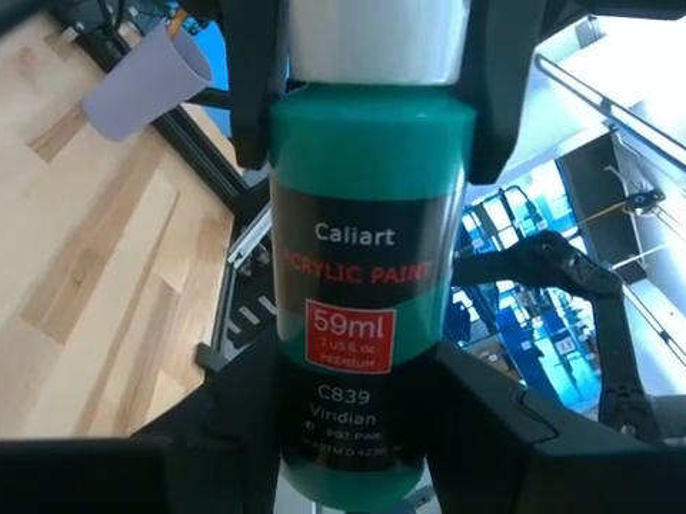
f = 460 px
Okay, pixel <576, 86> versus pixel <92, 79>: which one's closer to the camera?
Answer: Pixel <92, 79>
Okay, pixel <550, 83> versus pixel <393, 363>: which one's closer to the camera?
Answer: Pixel <393, 363>
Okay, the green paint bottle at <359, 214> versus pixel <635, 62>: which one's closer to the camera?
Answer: The green paint bottle at <359, 214>
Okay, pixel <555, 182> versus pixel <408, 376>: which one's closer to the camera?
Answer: Pixel <408, 376>
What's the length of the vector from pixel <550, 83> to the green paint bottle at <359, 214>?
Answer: 14.6 ft
